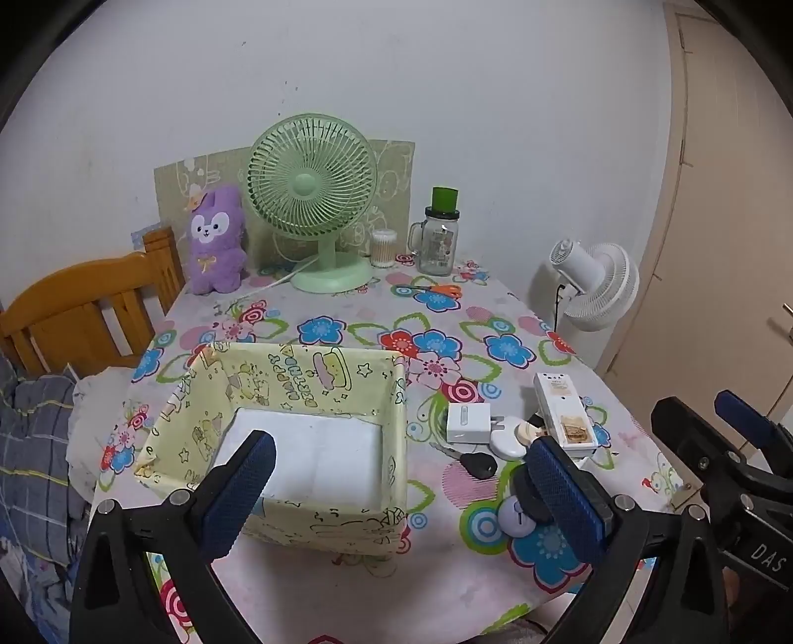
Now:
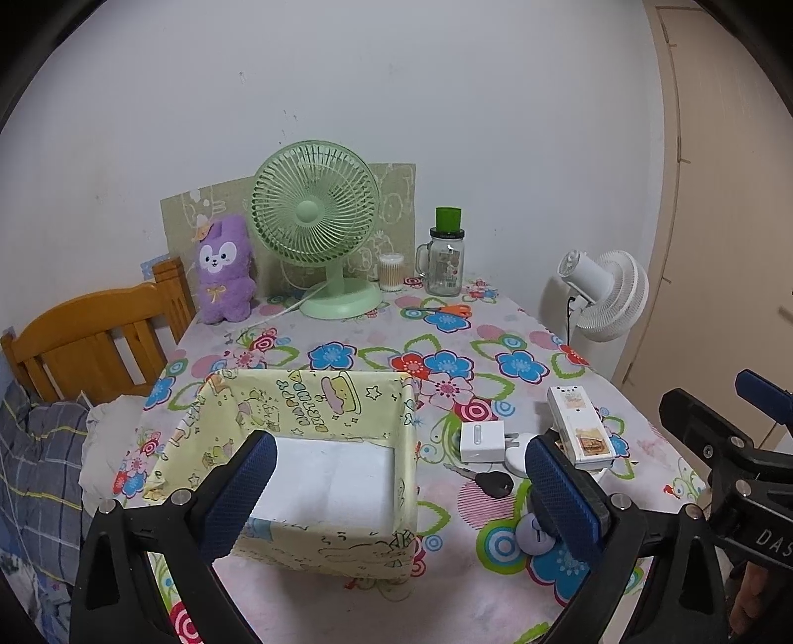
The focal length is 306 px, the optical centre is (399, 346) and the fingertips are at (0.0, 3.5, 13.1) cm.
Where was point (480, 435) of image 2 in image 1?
[467, 416]
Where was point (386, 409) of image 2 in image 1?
[376, 386]
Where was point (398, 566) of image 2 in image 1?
[385, 543]
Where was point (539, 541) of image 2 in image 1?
[520, 523]
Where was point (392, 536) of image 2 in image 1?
[383, 513]
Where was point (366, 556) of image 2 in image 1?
[356, 532]
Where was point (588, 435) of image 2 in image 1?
[572, 423]
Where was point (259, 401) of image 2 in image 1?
[249, 375]
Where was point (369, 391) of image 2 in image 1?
[360, 368]
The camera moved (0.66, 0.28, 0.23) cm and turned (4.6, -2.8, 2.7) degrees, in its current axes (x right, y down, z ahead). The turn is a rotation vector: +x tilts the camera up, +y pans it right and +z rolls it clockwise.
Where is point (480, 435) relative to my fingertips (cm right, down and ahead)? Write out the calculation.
Same point in image 1: (467, 416)
Lens distortion: small
With the camera's turn undone = (467, 416) rotated by (-4.6, 2.8, -2.7) degrees = (488, 440)
Shift in x = 488 − 480 = 8 px, too small to triangulate
Depth ≈ 29.3 cm
Right of the camera ≈ 8.2 cm
Down from the camera ≈ 9.1 cm
From the fingertips = (right, down, depth) − fingertips = (8.2, 9.1, 29.3) − (0.0, 3.5, 13.1) = (8.2, 5.6, 16.2) cm
Between the fingers? no
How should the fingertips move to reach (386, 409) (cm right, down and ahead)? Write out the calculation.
Same point in image 1: (376, 386)
Lens distortion: small
With the camera's turn undone = (376, 386) rotated by (-4.6, 2.8, -2.7) degrees = (393, 412)
Shift in x = 393 − 386 = 7 px, too small to triangulate
Depth ≈ 27.9 cm
Right of the camera ≈ -1.2 cm
Down from the camera ≈ 5.9 cm
From the fingertips = (right, down, depth) − fingertips = (-1.2, 5.9, 27.9) − (0.0, 3.5, 13.1) = (-1.2, 2.4, 14.8) cm
Between the fingers? no
